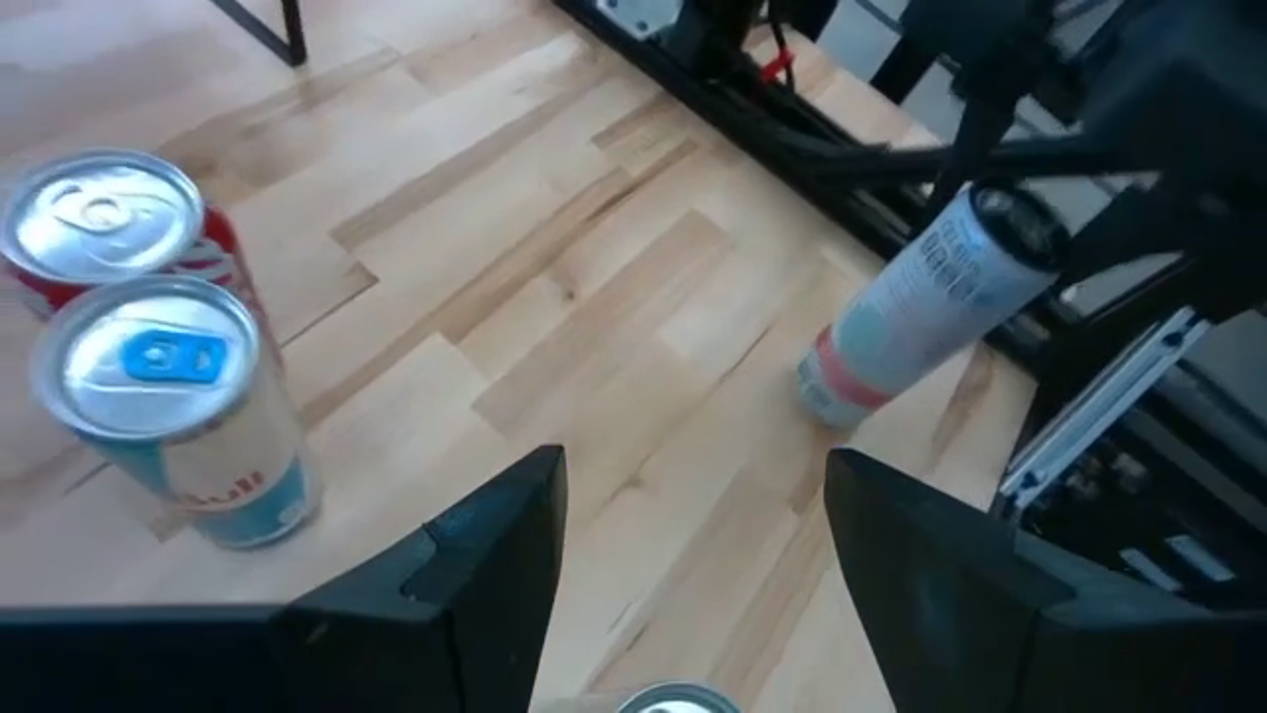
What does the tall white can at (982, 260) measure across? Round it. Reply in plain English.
The estimated width of the tall white can at (982, 260) is 5 cm.

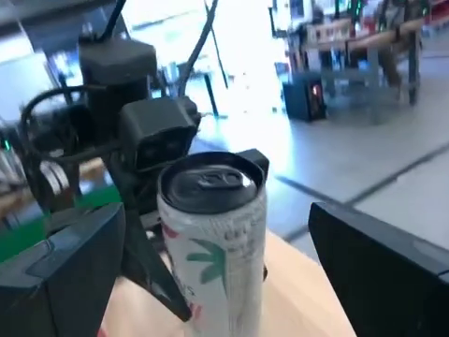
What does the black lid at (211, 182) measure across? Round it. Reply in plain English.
The estimated width of the black lid at (211, 182) is 5 cm.

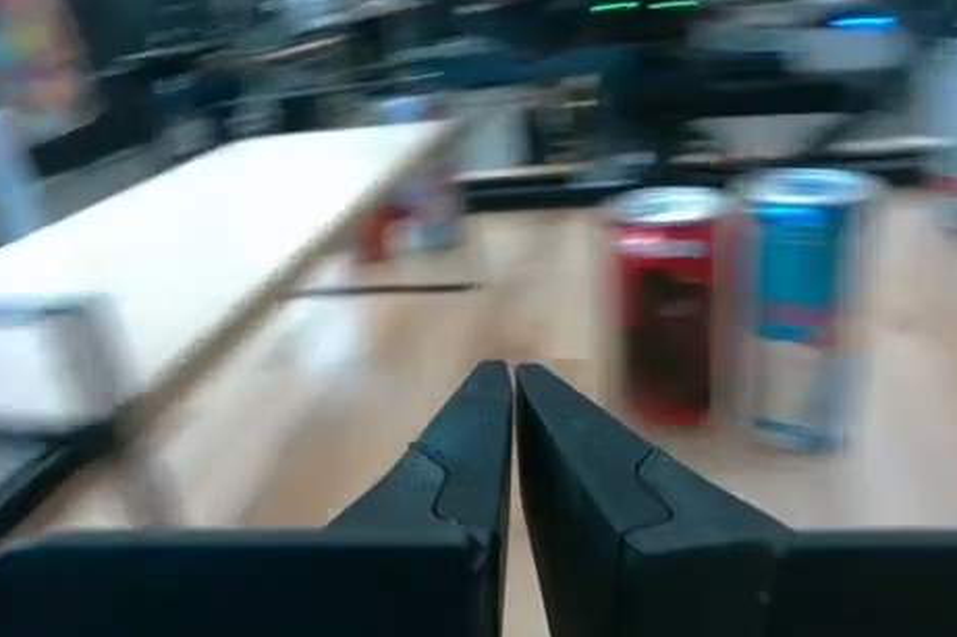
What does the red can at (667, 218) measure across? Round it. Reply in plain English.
The estimated width of the red can at (667, 218) is 6 cm.

